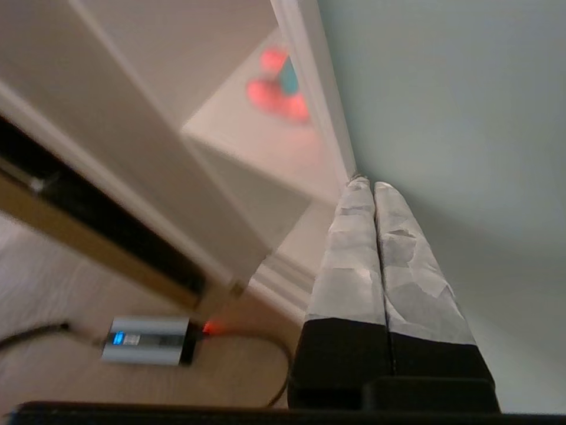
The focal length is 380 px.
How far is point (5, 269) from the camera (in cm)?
124.2
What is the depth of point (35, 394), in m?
1.000
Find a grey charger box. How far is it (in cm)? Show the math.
Location: (148, 340)
Edge pixels: (106, 340), (196, 341)
Apparent size = sqrt((196 - 106)^2 + (341 - 340)^2) = 90 px
Physical size: about 24.1 cm
Distance = focal length * physical size / apparent size = 380 * 24.1 / 90 = 101.8 cm
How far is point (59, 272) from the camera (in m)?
1.185
